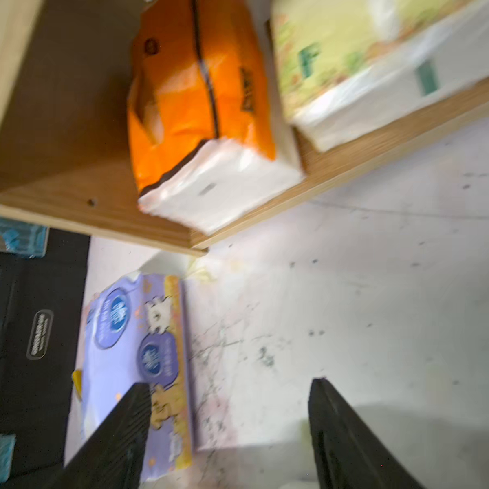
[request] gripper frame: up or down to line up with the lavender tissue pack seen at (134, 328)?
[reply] down
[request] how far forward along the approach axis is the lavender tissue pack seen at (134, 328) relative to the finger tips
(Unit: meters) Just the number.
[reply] 0.098
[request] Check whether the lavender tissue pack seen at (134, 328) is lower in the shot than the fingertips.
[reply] no
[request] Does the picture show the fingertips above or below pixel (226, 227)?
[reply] below
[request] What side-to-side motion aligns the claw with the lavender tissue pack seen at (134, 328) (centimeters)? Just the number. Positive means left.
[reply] +7.3
